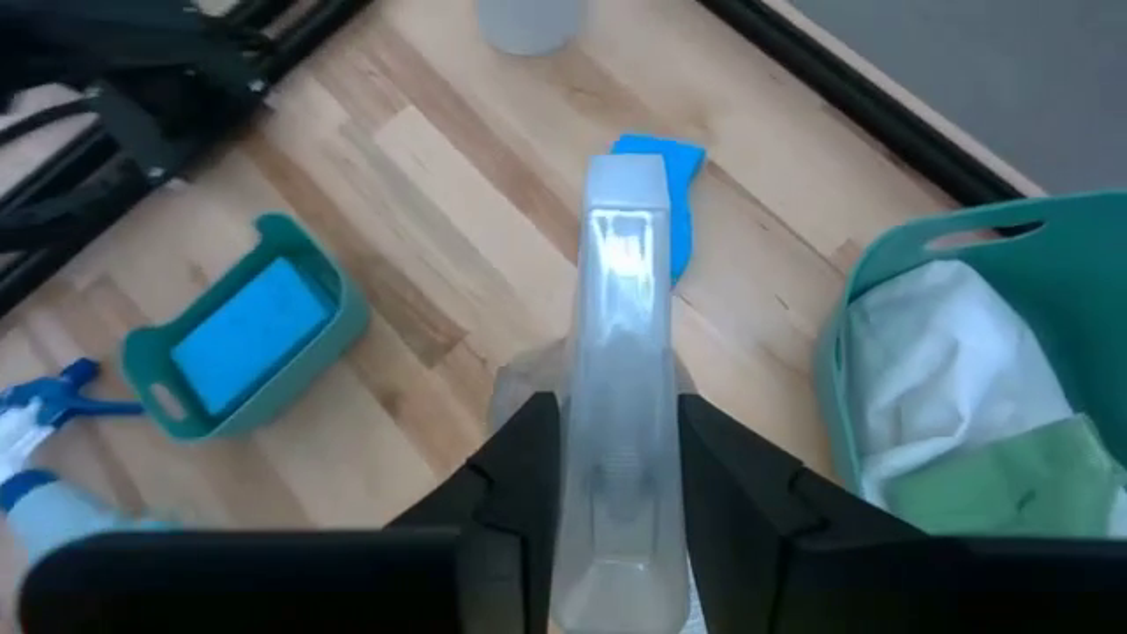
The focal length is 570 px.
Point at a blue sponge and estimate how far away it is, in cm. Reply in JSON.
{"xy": [236, 349], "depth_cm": 40.4}
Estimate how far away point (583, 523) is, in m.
0.09
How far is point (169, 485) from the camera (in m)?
0.43
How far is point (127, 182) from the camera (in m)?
0.47
